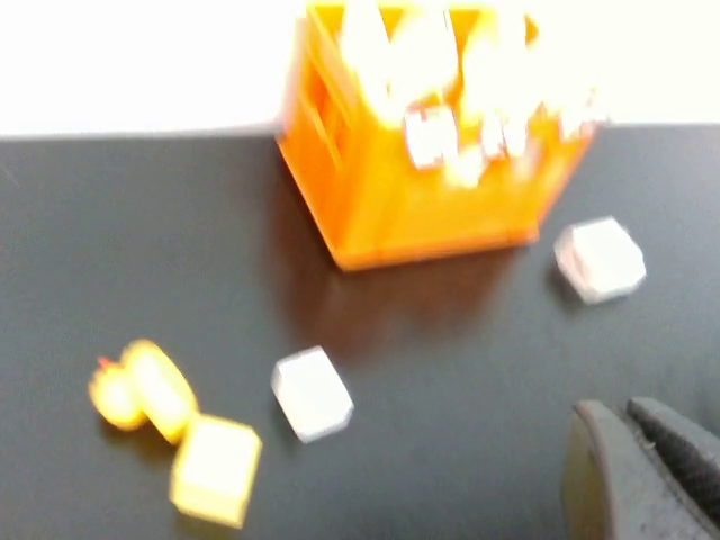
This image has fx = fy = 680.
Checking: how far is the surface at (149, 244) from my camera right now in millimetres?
495 mm
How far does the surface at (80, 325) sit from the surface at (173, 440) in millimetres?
101 mm
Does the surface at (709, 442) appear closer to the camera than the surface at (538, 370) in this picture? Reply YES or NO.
YES
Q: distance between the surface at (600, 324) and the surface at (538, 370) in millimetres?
88 mm
